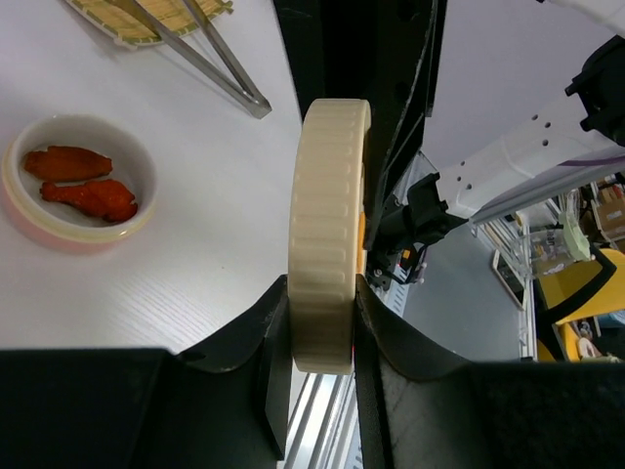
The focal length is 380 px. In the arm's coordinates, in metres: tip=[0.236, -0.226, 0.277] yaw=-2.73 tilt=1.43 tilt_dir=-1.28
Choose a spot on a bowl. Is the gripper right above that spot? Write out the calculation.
Bowl: at (55, 225)
Where the gripper would land: (130, 373)
Offset right in the image ≈ -0.091 m
Offset up in the image ≈ 0.090 m
Image right, in the arm's axes = (cos(yaw), sin(yaw)) = (cos(-2.73), sin(-2.73)) = (-0.916, -0.400)
Image up, in the arm's axes = (-sin(yaw), cos(yaw)) = (0.400, -0.916)
Move = offset right × image right + offset up × image up = -0.091 × (-0.916, -0.400) + 0.090 × (0.400, -0.916) = (0.119, -0.046) m
Goal = tip + move = (0.236, -0.226) + (0.119, -0.046) = (0.355, -0.272) m
Length of the move = √(0.119² + (-0.046)²) = 0.128 m
Lined up (within 0.02 m)? 0.128 ≥ 0.02, so no
